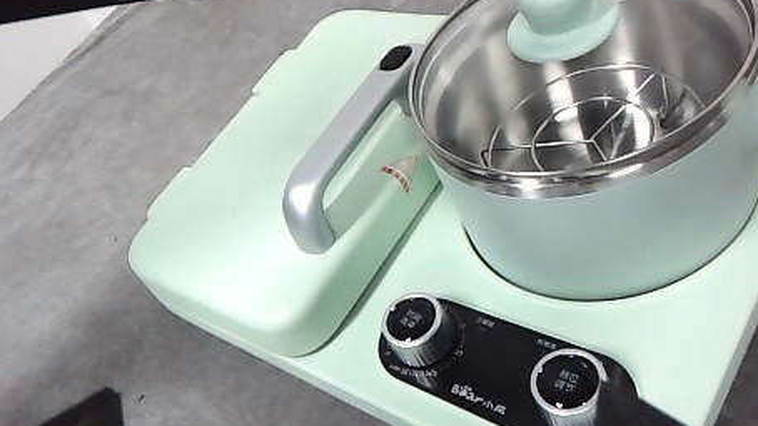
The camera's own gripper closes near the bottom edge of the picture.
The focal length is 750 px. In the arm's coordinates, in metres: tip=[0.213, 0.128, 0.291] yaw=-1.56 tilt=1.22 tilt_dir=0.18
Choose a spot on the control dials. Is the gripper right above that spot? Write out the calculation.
Control dials: at (416, 328)
Going straight down, the gripper lands: below the image
Error right in the image ≈ -0.050 m
Error up in the image ≈ 0.168 m
Image right, in the arm's axes = (cos(yaw), sin(yaw)) = (cos(-1.56), sin(-1.56)) = (0.011, -1.000)
Image up, in the arm's axes = (-sin(yaw), cos(yaw)) = (1.000, 0.011)
Move = error right × image right + error up × image up = -0.050 × (0.011, -1.000) + 0.168 × (1.000, 0.011) = (0.167, 0.052) m
Goal = tip + move = (0.213, 0.128) + (0.167, 0.052) = (0.380, 0.180) m
Distance to move = √(0.167² + 0.052²) = 0.175 m
Lined up (within 0.02 m)? 0.175 ≥ 0.02, so no
